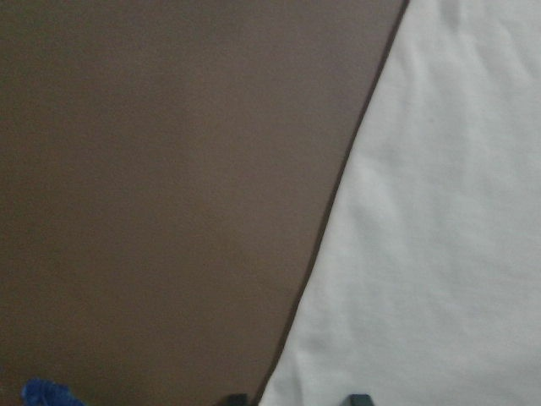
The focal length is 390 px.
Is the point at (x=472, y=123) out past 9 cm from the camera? Yes.
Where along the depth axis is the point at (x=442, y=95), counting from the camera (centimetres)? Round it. About 15 cm.
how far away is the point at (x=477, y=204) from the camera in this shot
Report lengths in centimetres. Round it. About 15 cm.
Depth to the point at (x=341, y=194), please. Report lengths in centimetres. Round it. About 15 cm.
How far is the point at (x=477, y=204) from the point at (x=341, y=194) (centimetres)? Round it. About 5 cm.
